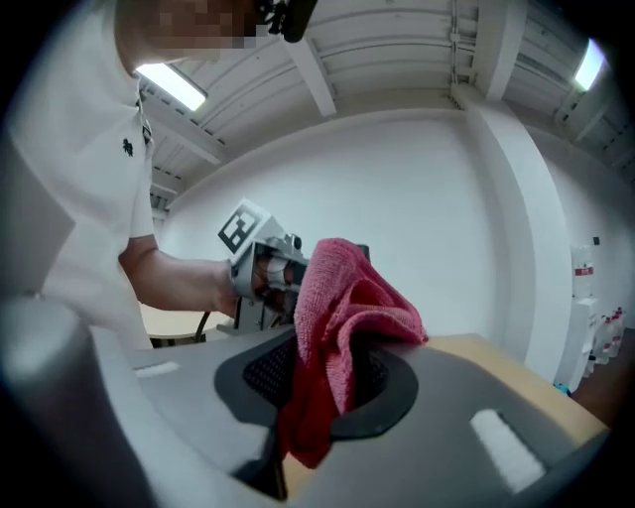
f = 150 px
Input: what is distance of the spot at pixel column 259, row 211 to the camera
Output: 14.8 centimeters.
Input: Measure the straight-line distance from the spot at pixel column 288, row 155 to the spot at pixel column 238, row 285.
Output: 156.9 centimeters.
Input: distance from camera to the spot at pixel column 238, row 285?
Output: 13.7 centimeters.
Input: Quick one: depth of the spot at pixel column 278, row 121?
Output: 139.3 centimeters.
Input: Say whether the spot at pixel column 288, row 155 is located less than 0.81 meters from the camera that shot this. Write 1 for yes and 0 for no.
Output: 0
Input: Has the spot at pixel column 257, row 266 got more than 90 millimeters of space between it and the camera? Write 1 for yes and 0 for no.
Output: 1
